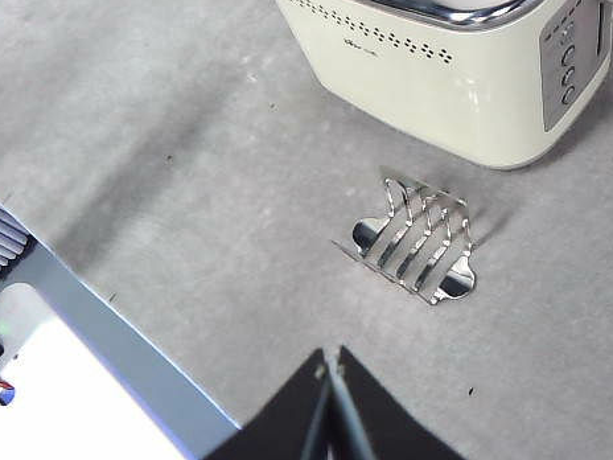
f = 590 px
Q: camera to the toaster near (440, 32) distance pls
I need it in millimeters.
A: 354 millimeters
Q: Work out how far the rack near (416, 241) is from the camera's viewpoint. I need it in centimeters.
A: 49 centimeters
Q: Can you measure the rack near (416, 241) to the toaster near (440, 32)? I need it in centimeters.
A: 18 centimeters
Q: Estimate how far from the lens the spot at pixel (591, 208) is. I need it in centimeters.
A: 44 centimeters
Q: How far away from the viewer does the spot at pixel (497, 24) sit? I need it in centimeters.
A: 34 centimeters
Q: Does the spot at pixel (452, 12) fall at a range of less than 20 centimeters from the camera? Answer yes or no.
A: no
